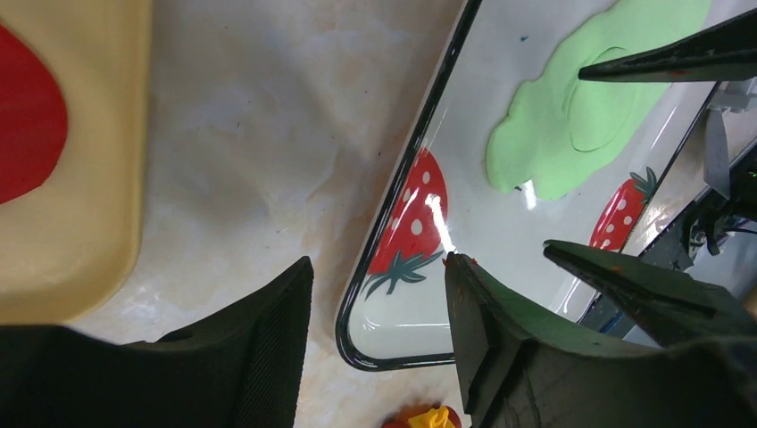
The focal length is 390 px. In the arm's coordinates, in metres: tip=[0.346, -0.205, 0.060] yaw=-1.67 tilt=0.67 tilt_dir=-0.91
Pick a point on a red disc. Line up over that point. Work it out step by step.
Red disc: at (27, 115)
Spot straight below the gripper: (336, 219)
Error right in the picture ~ -0.097 m
Error up in the picture ~ 0.061 m
Picture right, in the arm's axes = (cos(yaw), sin(yaw)) = (cos(-1.67), sin(-1.67)) = (-0.099, -0.995)
Picture up, in the arm's axes = (-sin(yaw), cos(yaw)) = (0.995, -0.099)
Move = error right * picture right + error up * picture up = -0.097 * (-0.099, -0.995) + 0.061 * (0.995, -0.099) = (0.070, 0.090) m
New position = tip + move = (0.346, -0.205) + (0.070, 0.090) = (0.416, -0.115) m
Length of the move = sqrt(0.070**2 + 0.090**2) = 0.114 m
Already lined up (within 0.02 m)? 0.114 >= 0.02, so no
